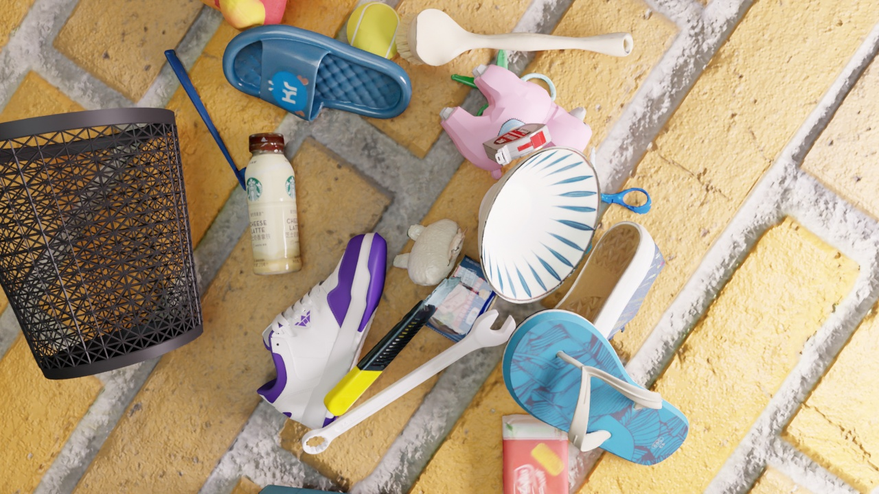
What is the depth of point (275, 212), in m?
0.704
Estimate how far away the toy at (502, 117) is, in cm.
70.7
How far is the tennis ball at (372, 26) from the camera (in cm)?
71.6
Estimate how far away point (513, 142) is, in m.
0.638
